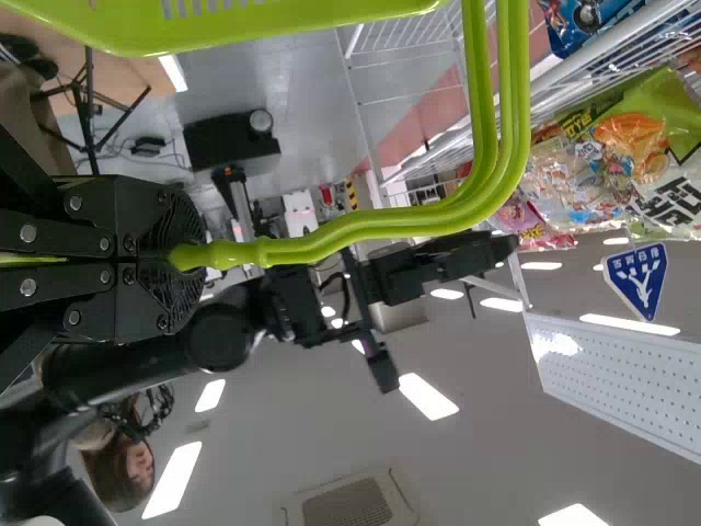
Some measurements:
Measured from the camera, pixel (x=420, y=504) is 2.7 m away.
Seen from the camera, pixel (x=295, y=126) lies at a depth of 3.7 m.
From the viewpoint of this photo, pixel (x=214, y=56) is 2.1 m away.
From the viewpoint of this photo, pixel (x=47, y=107) is 1.6 m away.
